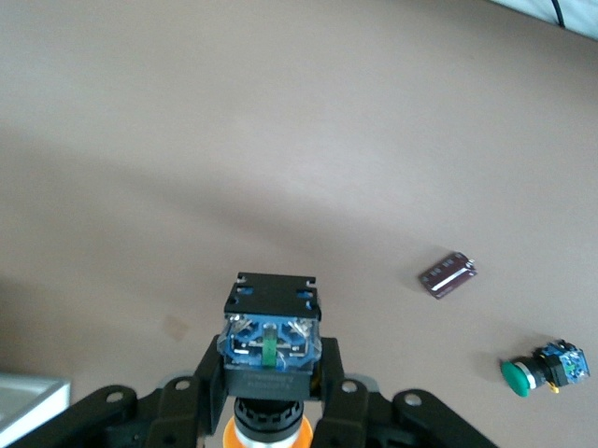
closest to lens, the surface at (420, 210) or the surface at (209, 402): The surface at (209, 402).
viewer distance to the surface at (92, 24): 39.2 centimeters.
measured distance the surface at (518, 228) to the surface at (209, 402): 39.2 centimeters.
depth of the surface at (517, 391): 39.9 centimeters.
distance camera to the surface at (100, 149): 40.6 centimeters.
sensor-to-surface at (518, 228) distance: 40.0 centimeters.
